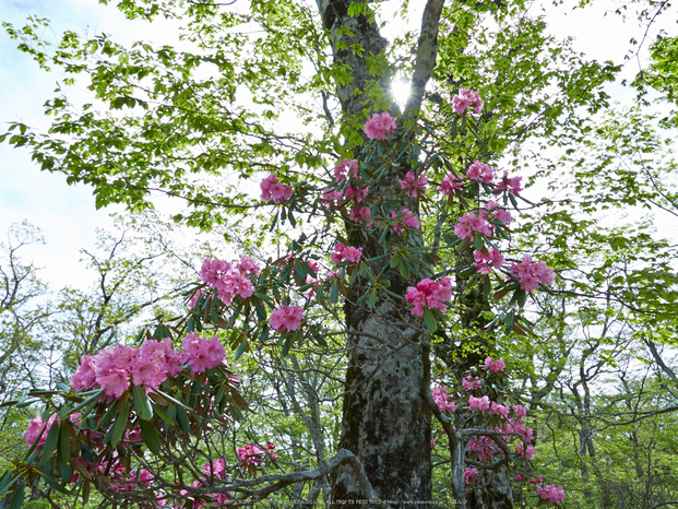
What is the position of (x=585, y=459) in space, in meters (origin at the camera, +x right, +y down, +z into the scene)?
(3.53, 2.92, 5.45)

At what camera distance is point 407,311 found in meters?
2.38

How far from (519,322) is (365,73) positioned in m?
2.16

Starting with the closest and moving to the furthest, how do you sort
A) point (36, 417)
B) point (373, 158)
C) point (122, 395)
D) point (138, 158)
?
point (122, 395), point (36, 417), point (373, 158), point (138, 158)

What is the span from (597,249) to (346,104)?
287cm

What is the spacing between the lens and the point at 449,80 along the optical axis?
5.81 metres

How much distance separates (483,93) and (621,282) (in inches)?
69.2

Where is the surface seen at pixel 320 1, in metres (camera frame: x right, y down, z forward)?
(-0.16, -2.27, 3.47)

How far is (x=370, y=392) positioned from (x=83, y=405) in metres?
1.35

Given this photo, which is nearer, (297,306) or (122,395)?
(122,395)

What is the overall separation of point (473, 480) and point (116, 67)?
4725mm

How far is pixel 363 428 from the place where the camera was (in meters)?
2.01

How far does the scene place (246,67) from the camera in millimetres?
3526

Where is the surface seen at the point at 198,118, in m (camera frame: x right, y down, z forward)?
(-1.13, -1.10, 3.13)

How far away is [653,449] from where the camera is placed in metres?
6.68

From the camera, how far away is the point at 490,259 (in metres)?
1.99

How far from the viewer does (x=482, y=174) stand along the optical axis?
2457 millimetres

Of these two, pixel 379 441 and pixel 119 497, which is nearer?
pixel 119 497

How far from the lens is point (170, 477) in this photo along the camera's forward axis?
22.0 ft

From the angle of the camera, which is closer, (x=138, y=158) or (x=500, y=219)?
(x=500, y=219)

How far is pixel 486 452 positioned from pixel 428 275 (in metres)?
2.08

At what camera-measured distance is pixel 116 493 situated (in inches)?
52.2

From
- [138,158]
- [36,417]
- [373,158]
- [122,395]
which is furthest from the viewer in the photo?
[138,158]
